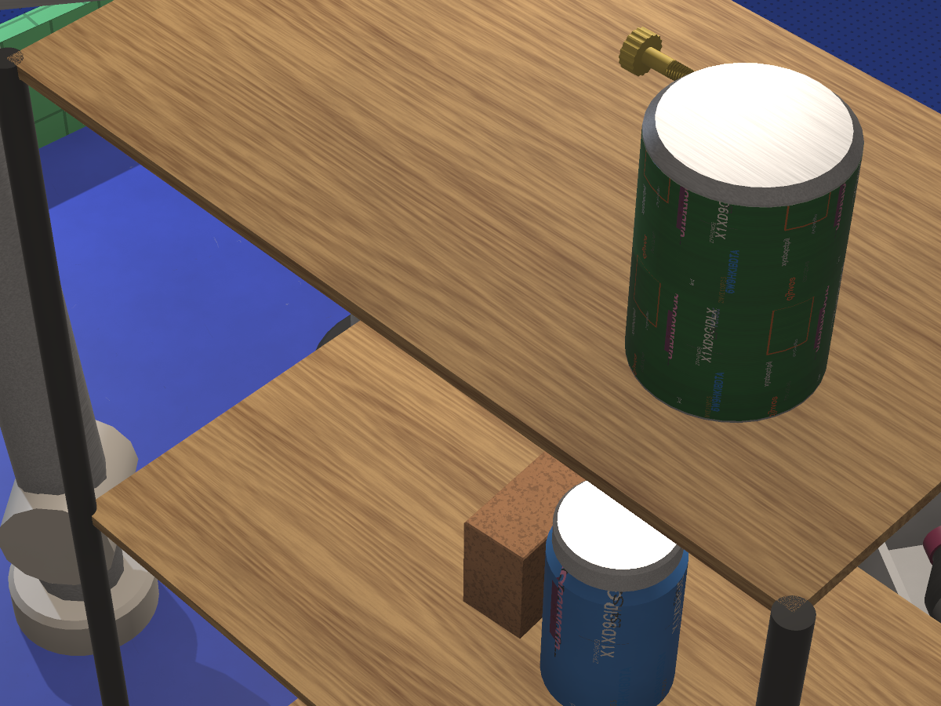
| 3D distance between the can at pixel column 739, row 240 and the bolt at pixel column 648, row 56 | 0.217 meters |
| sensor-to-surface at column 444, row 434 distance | 1.192 meters |
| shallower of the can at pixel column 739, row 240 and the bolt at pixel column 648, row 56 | the can |
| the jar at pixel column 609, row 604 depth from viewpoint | 0.994 meters |
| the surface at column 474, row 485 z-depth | 1.166 meters |
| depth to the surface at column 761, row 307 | 0.757 meters |
